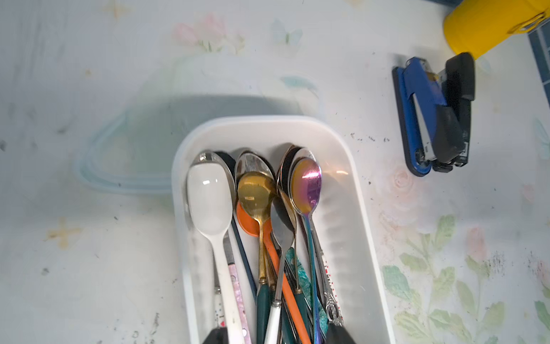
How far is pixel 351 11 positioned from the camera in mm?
391

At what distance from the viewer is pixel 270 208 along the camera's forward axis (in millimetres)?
238

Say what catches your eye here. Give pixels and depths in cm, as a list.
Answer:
- iridescent purple spoon [307,184]: 25.2 cm
- shallow white plastic storage box [257,122]: 21.8 cm
- gold-bowled spoon [255,193]: 23.5 cm
- glossy white spoon [210,202]: 21.1 cm

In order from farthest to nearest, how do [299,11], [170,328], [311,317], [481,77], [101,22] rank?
[481,77] → [299,11] → [101,22] → [311,317] → [170,328]

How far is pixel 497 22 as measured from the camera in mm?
378

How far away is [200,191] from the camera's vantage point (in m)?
0.206

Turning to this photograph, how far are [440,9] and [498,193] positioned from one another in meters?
0.334

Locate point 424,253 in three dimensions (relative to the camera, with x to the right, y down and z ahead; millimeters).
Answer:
(202, 104, 313)

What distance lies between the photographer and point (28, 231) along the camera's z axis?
0.649ft

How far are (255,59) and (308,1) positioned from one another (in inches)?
5.30

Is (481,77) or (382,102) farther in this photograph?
(481,77)

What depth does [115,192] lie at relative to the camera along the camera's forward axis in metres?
0.224

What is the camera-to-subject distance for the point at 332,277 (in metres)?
0.265

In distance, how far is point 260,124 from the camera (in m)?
0.223

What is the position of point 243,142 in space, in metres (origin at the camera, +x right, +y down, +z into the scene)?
(-0.031, -0.025, 0.239)

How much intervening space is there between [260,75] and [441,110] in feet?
0.761

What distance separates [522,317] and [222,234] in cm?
46.6

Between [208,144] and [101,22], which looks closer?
[208,144]
